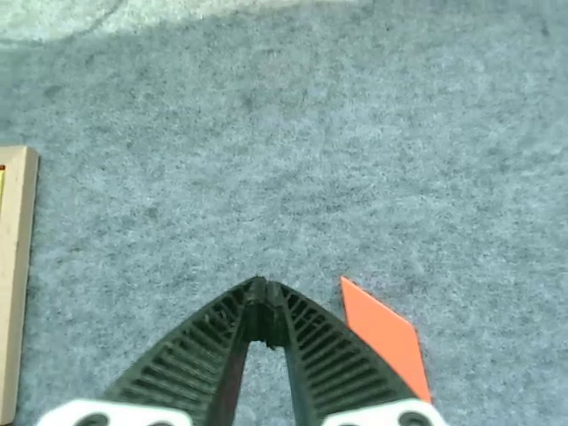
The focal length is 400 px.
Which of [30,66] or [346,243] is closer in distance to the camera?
[346,243]

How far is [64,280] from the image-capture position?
0.585 ft

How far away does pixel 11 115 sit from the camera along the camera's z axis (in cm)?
20.1

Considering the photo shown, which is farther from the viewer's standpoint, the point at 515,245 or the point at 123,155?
the point at 123,155

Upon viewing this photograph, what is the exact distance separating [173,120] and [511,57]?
0.553 ft

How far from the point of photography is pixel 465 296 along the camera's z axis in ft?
0.550

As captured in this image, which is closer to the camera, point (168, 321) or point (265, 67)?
point (168, 321)

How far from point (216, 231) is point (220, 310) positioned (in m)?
0.076

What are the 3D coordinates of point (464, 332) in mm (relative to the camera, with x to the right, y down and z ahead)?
(69, 49, 164)

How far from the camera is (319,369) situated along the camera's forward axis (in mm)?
89

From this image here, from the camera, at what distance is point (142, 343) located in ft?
0.554

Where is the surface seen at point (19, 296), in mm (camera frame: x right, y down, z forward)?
(-118, 36, 171)

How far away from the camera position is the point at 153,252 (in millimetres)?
179

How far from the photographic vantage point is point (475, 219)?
6.94 inches

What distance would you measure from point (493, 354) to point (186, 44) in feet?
0.666

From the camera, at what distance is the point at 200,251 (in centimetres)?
17.8

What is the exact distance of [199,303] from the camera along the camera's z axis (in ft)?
0.566

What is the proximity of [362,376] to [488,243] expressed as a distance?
4.45 inches

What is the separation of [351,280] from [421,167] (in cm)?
6.2

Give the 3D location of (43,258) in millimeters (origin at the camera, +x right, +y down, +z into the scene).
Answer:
(-113, 21, 181)

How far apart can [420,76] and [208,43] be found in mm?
109
